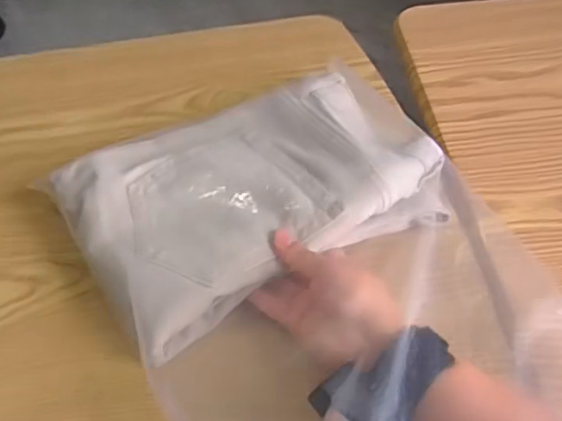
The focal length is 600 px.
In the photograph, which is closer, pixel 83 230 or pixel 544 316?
pixel 544 316

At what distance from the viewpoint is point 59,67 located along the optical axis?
67.2 centimetres

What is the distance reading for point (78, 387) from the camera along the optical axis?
0.453 m

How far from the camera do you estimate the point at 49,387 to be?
1.482 ft

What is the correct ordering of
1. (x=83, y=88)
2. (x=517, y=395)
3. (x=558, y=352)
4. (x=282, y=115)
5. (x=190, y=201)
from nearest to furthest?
(x=517, y=395)
(x=558, y=352)
(x=190, y=201)
(x=282, y=115)
(x=83, y=88)

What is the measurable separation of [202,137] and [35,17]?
1.867 m

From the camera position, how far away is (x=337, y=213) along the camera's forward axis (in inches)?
18.28

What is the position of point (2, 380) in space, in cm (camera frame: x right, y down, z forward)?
(-21.2, 12.9, 45.3)

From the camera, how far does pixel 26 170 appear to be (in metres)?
0.607

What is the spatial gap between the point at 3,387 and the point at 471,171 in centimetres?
44.3

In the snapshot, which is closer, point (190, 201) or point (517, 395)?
point (517, 395)

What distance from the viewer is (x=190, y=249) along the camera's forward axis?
1.509ft

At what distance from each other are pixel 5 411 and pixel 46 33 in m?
1.984

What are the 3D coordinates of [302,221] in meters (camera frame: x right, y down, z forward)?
(0.017, 0.009, 0.465)

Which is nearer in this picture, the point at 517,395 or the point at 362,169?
the point at 517,395

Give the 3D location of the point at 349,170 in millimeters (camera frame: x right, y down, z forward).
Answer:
(55, -32, 483)

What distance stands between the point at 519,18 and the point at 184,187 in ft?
1.504

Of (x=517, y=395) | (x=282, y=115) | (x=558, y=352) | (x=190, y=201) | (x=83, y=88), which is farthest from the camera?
(x=83, y=88)

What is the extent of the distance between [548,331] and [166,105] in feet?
1.408

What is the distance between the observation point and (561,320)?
1.431ft

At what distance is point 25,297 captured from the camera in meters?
0.501

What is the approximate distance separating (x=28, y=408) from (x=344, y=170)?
30.1cm

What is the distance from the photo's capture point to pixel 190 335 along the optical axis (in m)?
0.465
